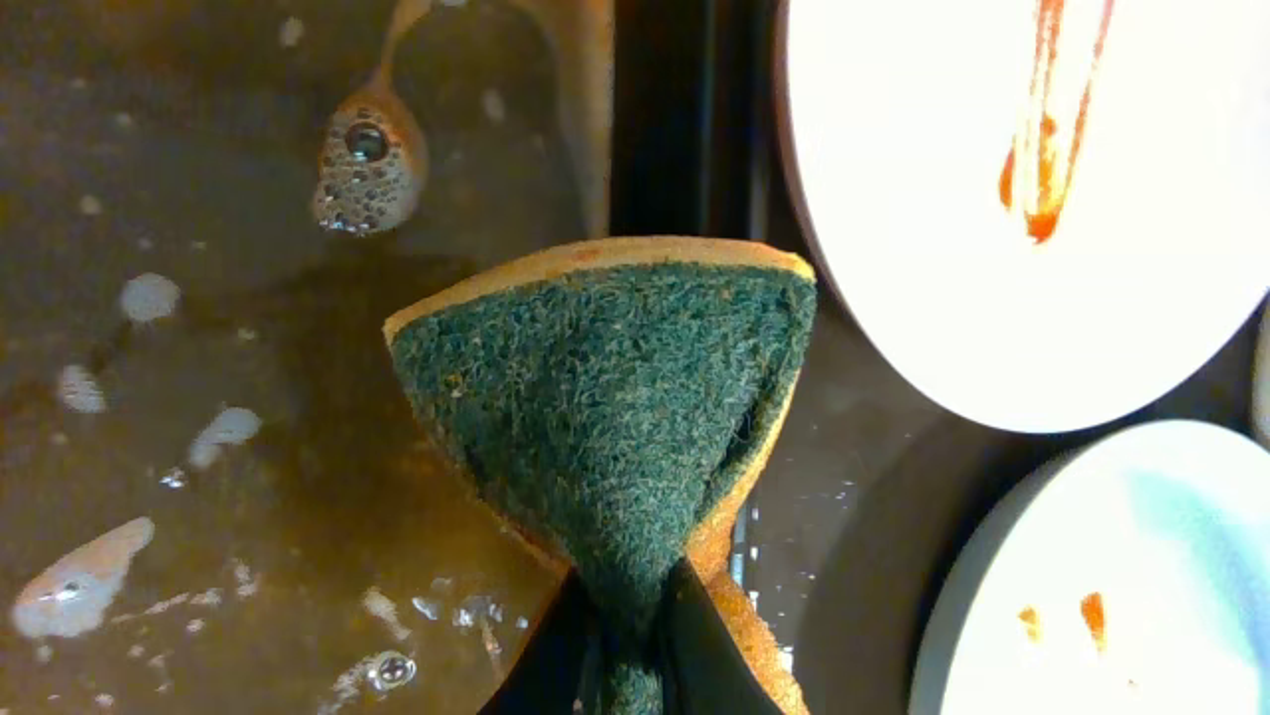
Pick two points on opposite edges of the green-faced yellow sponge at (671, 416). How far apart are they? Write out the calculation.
Real span ≈ 4.8 cm
Opposite edges: (512, 522), (810, 324)
Span in the image = sqrt((810 - 512)^2 + (522 - 324)^2) = 358 px
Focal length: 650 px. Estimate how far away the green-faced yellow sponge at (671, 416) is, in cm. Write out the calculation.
Distance from the camera = focal length * real span / span in the image = 650 * 4.8 / 358 = 8.7 cm
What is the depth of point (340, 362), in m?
0.13
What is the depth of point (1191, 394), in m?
0.22
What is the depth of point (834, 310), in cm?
17.1
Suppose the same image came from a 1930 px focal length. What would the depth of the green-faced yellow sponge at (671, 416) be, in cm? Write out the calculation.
Distance from the camera = focal length * real span / span in the image = 1930 * 4.8 / 358 = 25.9 cm
